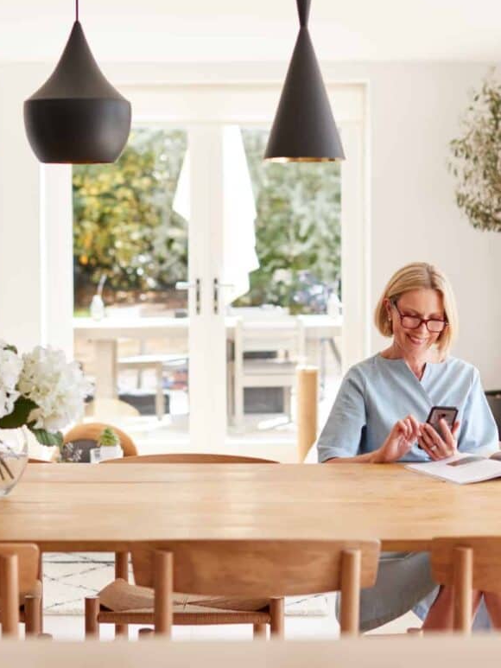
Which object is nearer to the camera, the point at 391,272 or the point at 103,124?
the point at 103,124

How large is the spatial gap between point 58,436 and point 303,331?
4.61 m

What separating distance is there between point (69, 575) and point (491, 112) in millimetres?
3419

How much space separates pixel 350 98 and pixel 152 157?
1222 millimetres

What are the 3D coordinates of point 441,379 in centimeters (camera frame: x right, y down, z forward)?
(56, 13, 357)

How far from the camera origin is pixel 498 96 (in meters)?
6.68

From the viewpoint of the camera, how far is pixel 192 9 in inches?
219

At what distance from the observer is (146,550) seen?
2.32m

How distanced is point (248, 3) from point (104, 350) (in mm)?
2611

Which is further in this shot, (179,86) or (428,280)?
(179,86)

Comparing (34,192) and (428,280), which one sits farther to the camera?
(34,192)

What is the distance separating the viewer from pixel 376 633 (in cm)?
433

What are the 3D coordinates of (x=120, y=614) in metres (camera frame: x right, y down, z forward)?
(-0.32, 0.69, 3.00)

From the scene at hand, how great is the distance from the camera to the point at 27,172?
273 inches

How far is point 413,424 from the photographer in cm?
321

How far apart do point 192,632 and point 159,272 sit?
3.27 metres

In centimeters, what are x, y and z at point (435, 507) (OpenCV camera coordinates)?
(42, 39, 276)

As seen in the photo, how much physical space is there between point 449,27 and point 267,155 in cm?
281

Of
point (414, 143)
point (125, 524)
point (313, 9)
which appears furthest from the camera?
point (414, 143)

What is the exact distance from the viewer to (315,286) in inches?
291

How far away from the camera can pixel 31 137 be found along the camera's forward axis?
11.0 ft

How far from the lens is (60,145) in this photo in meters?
3.29

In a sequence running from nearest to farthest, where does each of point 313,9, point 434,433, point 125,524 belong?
point 125,524 → point 434,433 → point 313,9
